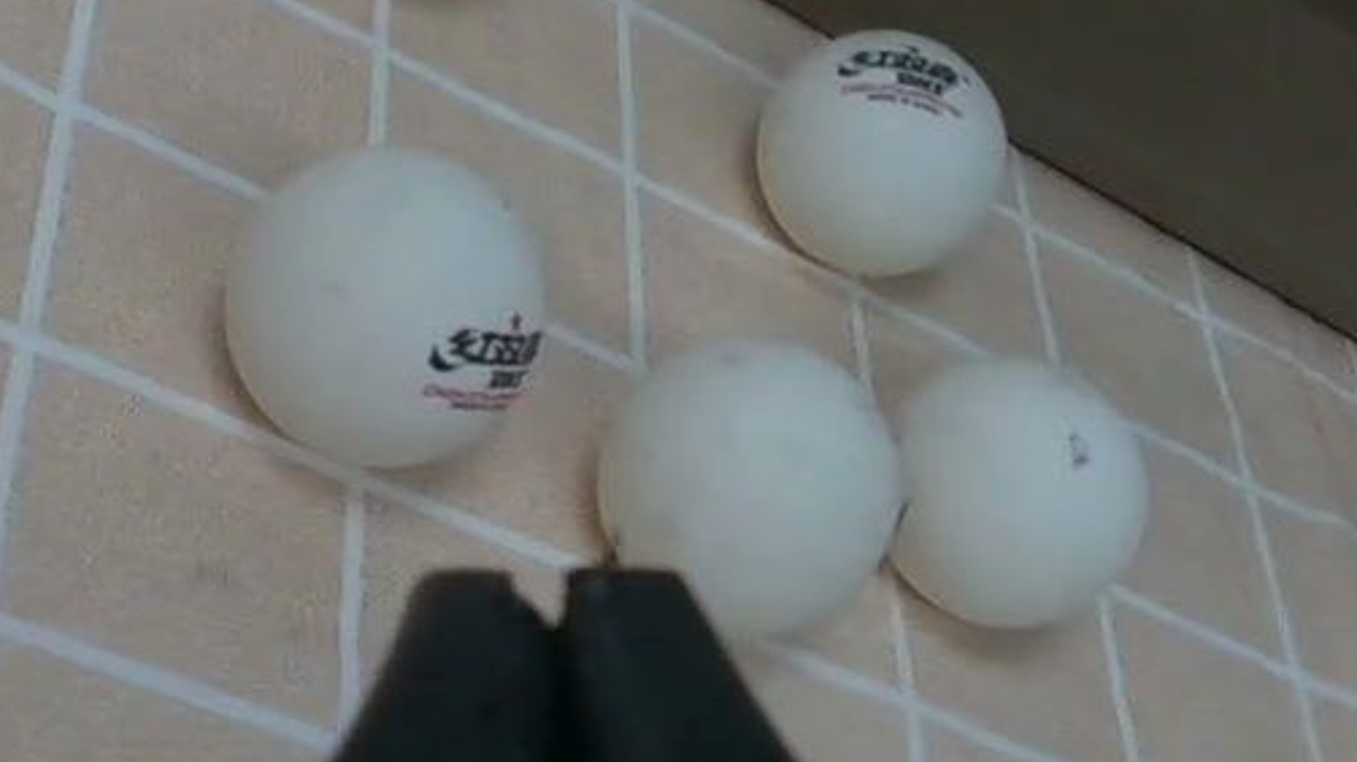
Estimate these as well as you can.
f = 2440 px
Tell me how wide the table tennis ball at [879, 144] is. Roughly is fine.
About 4 centimetres.
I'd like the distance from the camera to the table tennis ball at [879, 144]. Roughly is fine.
About 38 centimetres.
